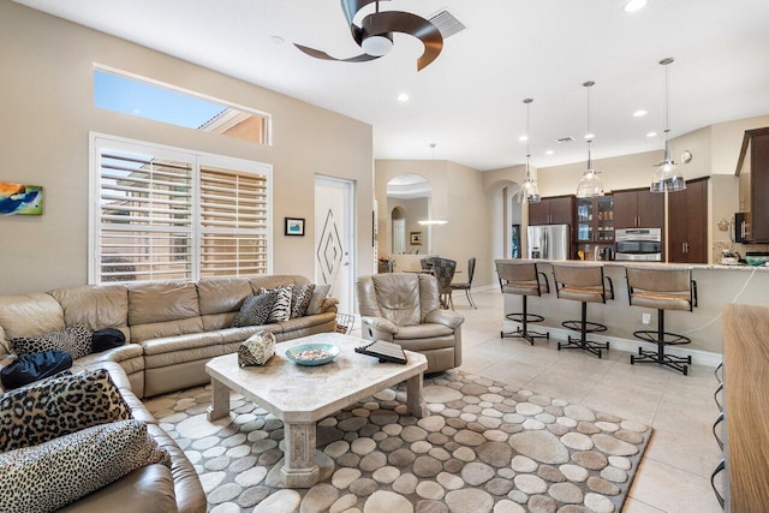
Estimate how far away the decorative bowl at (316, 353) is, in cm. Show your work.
Edge pixels: (285, 353), (339, 353)
Physical size ≈ 38.9 cm
Size in the image = 339 − 285 = 54 px
Focal length ≈ 350 px
Distance = focal length × physical size / size in the image = 350 × 38.9 / 54 = 252.1 cm
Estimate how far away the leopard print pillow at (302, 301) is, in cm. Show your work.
Edge pixels: (303, 284), (301, 316)
Physical size ≈ 36.5 cm
Size in the image = √((303 − 301)² + (316 − 284)²) = 32 px
Distance = focal length × physical size / size in the image = 350 × 36.5 / 32 = 399.2 cm
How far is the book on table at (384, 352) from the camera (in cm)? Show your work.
Edge pixels: (355, 348), (407, 358)
Physical size ≈ 38.1 cm
Size in the image = √((407 − 355)² + (358 − 348)²) = 53 px
Distance = focal length × physical size / size in the image = 350 × 38.1 / 53 = 251.6 cm
